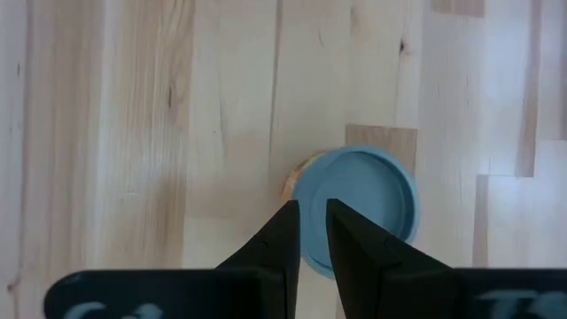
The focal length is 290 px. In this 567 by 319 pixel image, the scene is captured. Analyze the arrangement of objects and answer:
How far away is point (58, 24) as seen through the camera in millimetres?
141

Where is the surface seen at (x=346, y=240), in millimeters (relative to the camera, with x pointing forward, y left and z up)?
(80, -17, -22)

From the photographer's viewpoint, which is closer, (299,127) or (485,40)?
(299,127)

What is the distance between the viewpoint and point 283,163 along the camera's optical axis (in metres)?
0.161

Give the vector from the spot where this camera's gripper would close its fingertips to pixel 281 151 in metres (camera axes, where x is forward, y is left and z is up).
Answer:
(0.051, 0.013, 0.026)

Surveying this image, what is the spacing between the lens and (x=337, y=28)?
0.166 meters

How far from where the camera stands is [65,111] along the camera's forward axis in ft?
0.467

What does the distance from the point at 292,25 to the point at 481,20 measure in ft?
0.407

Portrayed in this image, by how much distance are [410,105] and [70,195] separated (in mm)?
194

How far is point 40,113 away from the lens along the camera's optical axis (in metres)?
0.140

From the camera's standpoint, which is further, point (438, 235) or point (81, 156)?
point (438, 235)

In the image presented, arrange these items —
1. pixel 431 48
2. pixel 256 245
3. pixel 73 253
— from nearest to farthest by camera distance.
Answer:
1. pixel 256 245
2. pixel 73 253
3. pixel 431 48

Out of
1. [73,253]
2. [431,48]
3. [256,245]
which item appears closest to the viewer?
[256,245]

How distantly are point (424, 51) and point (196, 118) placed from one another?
5.61 inches

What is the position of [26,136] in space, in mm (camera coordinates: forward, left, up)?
(140, 128, 13)

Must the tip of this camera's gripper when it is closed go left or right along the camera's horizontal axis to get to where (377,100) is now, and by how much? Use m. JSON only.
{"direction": "right", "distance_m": 0.044}

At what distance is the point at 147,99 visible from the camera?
149 mm

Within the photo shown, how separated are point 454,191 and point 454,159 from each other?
2.1cm

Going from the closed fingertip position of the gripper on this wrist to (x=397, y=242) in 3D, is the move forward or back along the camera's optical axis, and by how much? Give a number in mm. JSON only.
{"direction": "back", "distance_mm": 40}

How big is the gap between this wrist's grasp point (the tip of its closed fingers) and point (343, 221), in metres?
0.027

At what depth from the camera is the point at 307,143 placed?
16.3cm

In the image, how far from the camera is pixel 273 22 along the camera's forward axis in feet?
0.522

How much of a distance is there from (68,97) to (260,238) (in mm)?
135

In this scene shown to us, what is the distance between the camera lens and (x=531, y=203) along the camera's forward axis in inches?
7.49

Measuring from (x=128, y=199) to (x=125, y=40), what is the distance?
8.2 cm

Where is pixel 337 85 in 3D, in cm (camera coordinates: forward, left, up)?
(16.6, -3.0, 4.5)
